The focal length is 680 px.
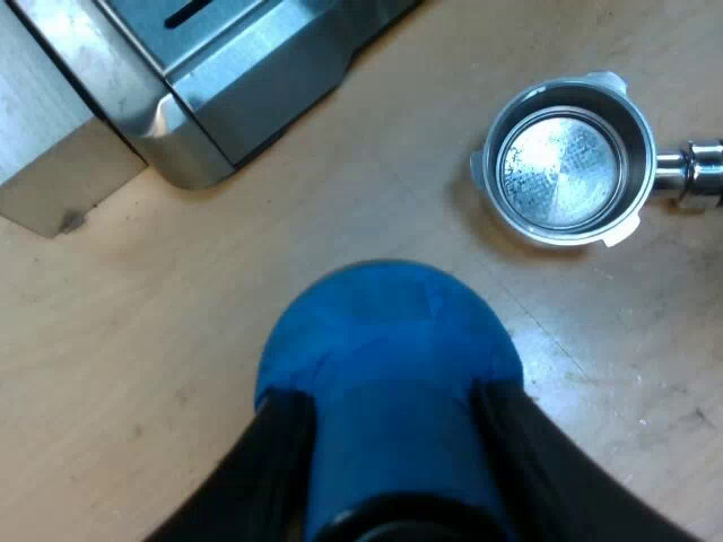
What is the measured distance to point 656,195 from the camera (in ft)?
0.891

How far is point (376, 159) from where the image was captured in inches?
11.33

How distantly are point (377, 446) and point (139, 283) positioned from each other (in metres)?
0.222

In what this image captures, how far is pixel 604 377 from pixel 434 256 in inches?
3.22

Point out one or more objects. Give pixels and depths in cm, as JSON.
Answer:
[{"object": "tamper", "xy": [384, 328], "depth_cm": 11.4}, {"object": "holder", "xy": [565, 158], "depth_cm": 26.1}, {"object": "machine", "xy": [249, 79], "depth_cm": 24.3}]

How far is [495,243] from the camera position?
0.280 metres

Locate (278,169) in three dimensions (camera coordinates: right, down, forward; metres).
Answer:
(-0.039, -0.050, 0.289)

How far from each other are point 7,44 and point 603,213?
0.224 meters

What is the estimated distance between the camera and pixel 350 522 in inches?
3.00

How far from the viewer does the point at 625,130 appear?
248 millimetres

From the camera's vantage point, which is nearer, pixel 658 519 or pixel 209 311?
pixel 658 519

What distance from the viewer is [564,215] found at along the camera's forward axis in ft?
0.850

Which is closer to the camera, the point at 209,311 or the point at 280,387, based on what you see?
the point at 280,387

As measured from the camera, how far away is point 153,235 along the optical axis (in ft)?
0.939

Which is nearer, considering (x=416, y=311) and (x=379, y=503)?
(x=379, y=503)

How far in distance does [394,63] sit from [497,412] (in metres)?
0.223

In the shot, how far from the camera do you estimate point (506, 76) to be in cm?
29.1

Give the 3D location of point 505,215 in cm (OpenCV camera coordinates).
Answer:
(4.9, -2.7, 25.0)
